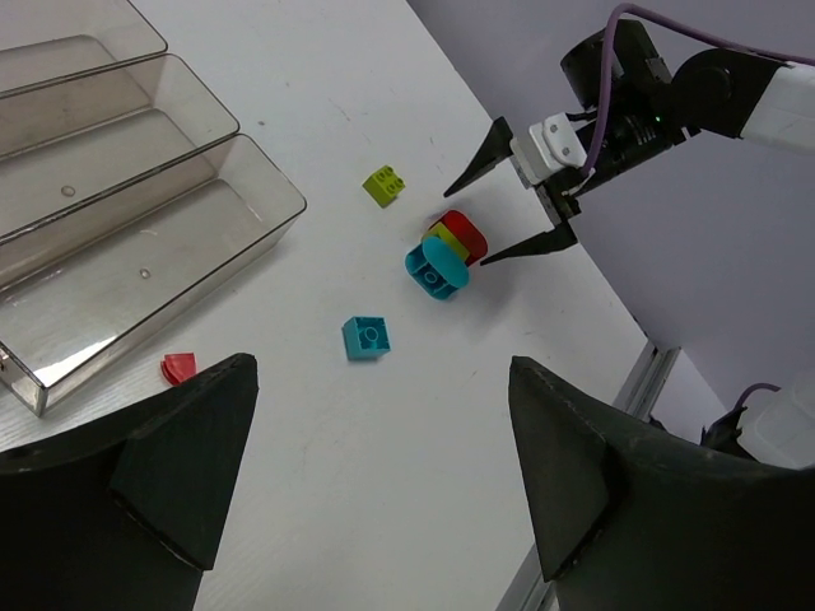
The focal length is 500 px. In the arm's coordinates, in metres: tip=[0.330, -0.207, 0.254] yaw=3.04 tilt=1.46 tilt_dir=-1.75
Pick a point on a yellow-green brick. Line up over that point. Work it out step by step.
Yellow-green brick: pixel (383, 185)
Spot straight below the gripper: (184, 499)
Gap right in the image ~ 0.123 m
Gap up in the image ~ 0.322 m
Image right, in the arm's axes = (cos(yaw), sin(yaw)) = (cos(3.04), sin(3.04)) = (-0.995, 0.101)
Image up, in the arm's axes = (-sin(yaw), cos(yaw)) = (-0.101, -0.995)
Move = gap right * image right + gap up * image up = 0.123 * (-0.995, 0.101) + 0.322 * (-0.101, -0.995) = (-0.155, -0.308) m
New position = tip + move = (0.330, -0.207) + (-0.155, -0.308) = (0.175, -0.515) m
Distance to move = sqrt((-0.155)**2 + (-0.308)**2) = 0.345 m
Lined up to begin with (within 0.02 m)? 0.345 >= 0.02, so no
